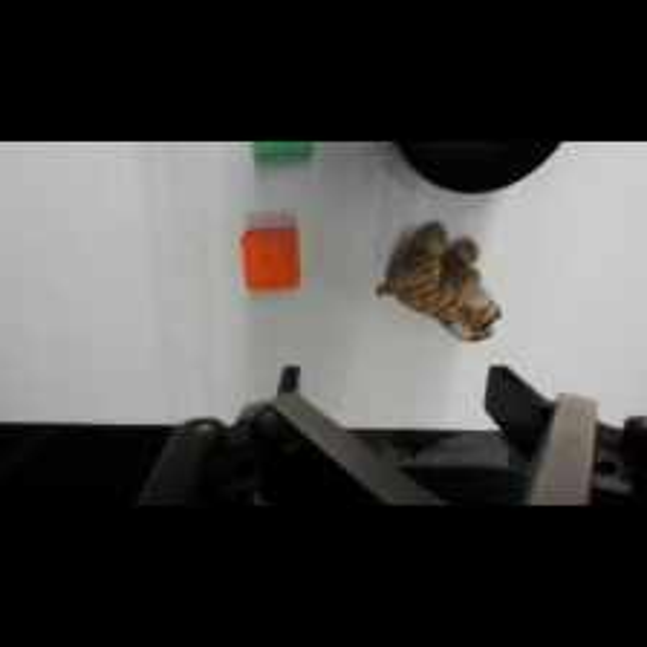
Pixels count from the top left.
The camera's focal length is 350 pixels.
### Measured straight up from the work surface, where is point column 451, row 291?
61 mm

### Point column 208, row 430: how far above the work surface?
327 mm

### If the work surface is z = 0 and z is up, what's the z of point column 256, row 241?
52 mm

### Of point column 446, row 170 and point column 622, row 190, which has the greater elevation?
Point column 446, row 170

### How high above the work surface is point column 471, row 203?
0 mm

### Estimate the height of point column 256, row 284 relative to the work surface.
51 mm

